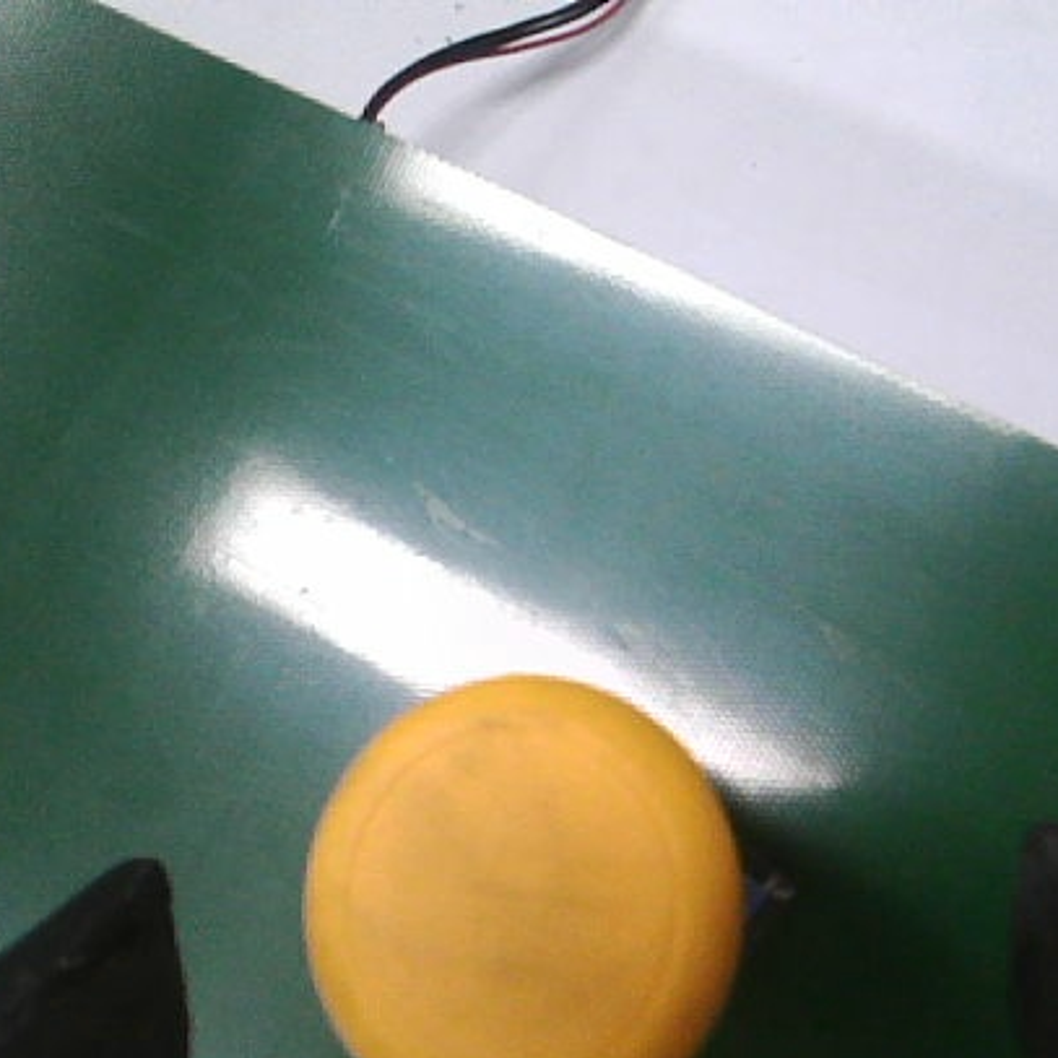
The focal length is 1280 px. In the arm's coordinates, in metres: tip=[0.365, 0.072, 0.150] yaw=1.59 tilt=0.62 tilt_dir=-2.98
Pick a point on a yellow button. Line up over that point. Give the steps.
Yellow button: at (523, 869)
Where the gripper would land: (614, 945)
Offset right in the picture ~ -0.008 m
Offset up in the picture ~ 0.007 m
Picture right, in the arm's axes = (cos(yaw), sin(yaw)) = (cos(1.59), sin(1.59)) = (-0.019, 1.000)
Picture up, in the arm's axes = (-sin(yaw), cos(yaw)) = (-1.000, -0.019)
Move = offset right * picture right + offset up * picture up = -0.008 * (-0.019, 1.000) + 0.007 * (-1.000, -0.019) = (-0.007, -0.008) m
New position = tip + move = (0.365, 0.072) + (-0.007, -0.008) = (0.358, 0.064) m
Length of the move = sqrt((-0.007)**2 + (-0.008)**2) = 0.011 m
Lined up to begin with (within 0.02 m)? 0.011 < 0.02, so yes
